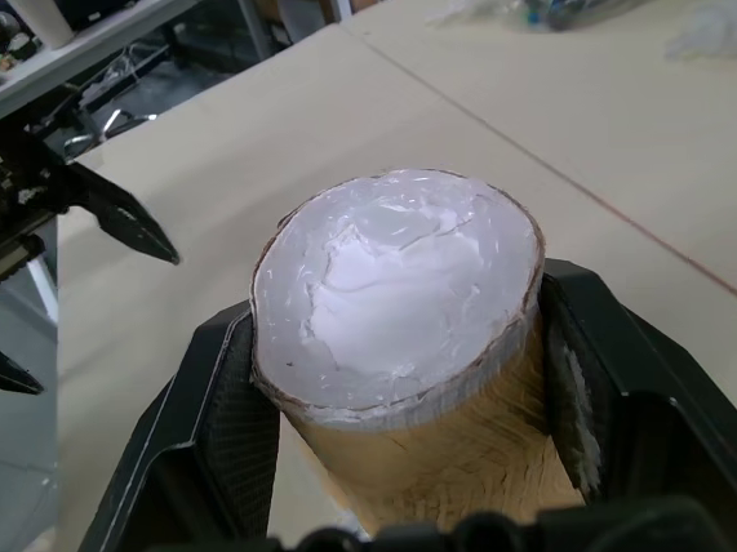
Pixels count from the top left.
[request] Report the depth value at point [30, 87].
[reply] Around 97 cm
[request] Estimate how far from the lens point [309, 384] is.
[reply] Around 7 cm
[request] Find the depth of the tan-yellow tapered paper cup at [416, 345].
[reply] Around 7 cm
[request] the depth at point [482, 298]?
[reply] Around 8 cm
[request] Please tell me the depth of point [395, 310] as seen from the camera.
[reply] Around 8 cm
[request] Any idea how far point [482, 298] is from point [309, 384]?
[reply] Around 3 cm
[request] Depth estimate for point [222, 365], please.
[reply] Around 7 cm
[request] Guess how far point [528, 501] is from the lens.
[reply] Around 9 cm
